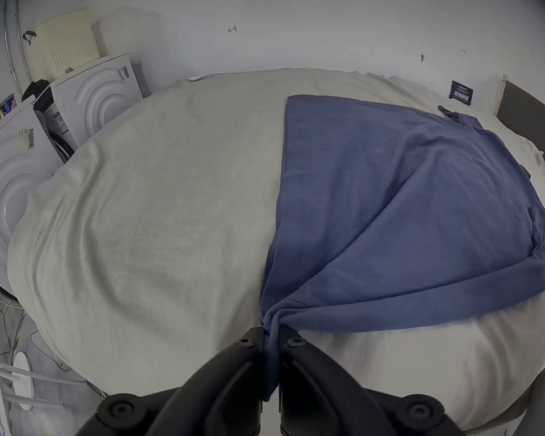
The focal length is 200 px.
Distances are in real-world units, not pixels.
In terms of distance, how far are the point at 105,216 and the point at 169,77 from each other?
1.223m

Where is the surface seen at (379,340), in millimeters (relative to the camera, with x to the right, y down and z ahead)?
(79, 87, 115)

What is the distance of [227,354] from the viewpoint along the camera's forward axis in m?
0.071

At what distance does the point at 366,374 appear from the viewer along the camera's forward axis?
3.98 inches

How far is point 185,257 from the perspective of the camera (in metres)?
0.168

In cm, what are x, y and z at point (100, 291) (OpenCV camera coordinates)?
(-17.6, 7.1, 14.8)

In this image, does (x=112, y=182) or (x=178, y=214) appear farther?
(x=112, y=182)

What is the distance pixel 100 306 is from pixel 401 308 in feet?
0.888

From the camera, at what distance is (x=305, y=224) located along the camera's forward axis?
176 millimetres

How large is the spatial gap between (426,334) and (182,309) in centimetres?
19.9

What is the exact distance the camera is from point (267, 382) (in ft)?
0.253

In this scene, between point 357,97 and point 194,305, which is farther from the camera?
point 357,97

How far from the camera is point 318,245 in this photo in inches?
6.45

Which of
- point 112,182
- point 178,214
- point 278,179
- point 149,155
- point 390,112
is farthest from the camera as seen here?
point 390,112

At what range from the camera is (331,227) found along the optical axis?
0.573 feet

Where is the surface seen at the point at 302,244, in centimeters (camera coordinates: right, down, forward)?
(2.4, 2.2, 16.4)

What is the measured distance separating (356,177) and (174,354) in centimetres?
24.4

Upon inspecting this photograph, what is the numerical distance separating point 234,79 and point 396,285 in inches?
33.04

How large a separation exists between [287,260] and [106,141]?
603 mm

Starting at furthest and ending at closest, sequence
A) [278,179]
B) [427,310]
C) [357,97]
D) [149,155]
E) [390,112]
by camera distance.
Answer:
[357,97] → [390,112] → [149,155] → [278,179] → [427,310]

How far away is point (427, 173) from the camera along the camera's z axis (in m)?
0.212

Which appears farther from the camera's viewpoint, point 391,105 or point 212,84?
point 212,84

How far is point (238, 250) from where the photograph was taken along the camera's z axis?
168 millimetres
